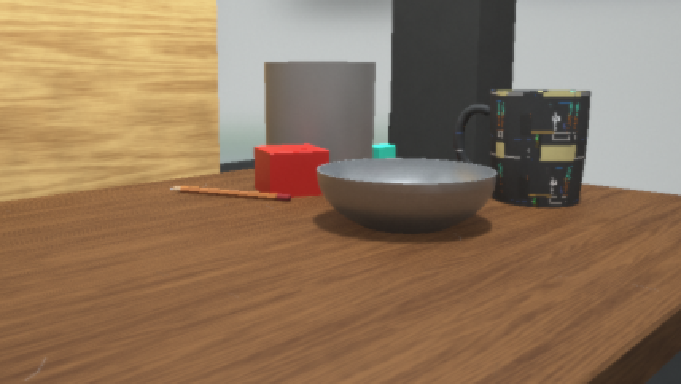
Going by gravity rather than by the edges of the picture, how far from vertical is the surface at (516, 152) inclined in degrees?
3

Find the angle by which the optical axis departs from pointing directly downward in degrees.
80

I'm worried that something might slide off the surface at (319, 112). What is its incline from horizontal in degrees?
89

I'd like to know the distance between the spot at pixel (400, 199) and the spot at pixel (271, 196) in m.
0.206

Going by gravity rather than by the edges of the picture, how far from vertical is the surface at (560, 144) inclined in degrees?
3

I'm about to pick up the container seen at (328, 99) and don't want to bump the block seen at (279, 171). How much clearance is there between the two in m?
0.011

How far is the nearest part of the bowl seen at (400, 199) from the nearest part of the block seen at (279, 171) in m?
0.072

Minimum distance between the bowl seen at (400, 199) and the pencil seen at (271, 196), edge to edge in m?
0.071

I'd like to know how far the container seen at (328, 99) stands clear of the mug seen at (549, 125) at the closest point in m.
0.126

